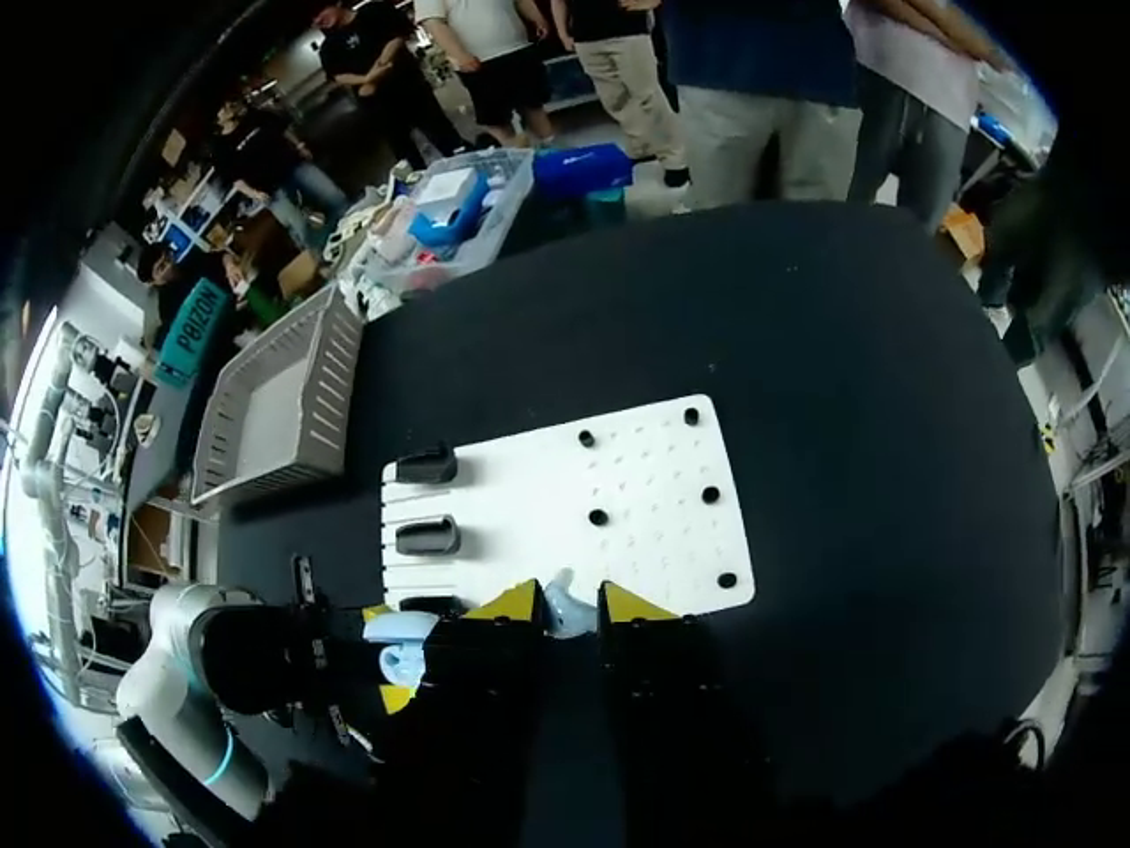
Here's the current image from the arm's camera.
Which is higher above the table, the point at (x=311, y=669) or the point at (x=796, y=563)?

The point at (x=311, y=669).

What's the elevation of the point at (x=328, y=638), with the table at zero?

About 113 millimeters.

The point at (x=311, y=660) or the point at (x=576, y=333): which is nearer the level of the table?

The point at (x=576, y=333).

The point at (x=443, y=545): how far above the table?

About 33 millimeters.

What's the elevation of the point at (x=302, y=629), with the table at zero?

About 119 millimeters.

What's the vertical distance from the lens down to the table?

About 272 millimeters.

